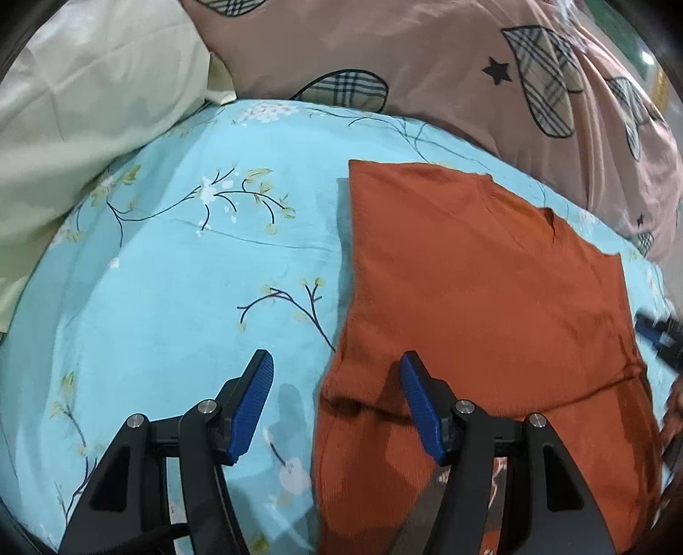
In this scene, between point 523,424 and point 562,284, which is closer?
point 523,424

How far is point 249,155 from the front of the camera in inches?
9.12

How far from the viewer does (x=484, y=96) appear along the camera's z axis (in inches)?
10.11

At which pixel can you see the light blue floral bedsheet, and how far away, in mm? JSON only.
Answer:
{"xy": [171, 278], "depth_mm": 154}

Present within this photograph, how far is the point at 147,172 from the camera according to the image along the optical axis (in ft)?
0.671

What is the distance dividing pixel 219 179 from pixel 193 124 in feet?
0.493

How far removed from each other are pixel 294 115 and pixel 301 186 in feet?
0.476

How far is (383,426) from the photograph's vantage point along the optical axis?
0.120 meters

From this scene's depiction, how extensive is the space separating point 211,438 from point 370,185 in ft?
0.681

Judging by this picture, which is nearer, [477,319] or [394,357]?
[394,357]

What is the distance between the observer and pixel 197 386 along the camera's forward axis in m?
0.120

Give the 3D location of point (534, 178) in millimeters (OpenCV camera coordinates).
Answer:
(347, -189, 335)

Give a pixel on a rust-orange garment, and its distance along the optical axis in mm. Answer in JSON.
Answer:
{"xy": [483, 299], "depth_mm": 181}

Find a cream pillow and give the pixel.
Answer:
(77, 120)

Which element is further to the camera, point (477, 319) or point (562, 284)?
point (562, 284)

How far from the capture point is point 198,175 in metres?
0.210

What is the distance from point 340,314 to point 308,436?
75 millimetres

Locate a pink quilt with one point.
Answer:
(427,56)

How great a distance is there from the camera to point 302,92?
1.016 ft

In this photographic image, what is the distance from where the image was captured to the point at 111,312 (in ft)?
0.419

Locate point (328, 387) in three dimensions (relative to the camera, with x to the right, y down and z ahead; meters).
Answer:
(-0.004, 0.051, 0.125)
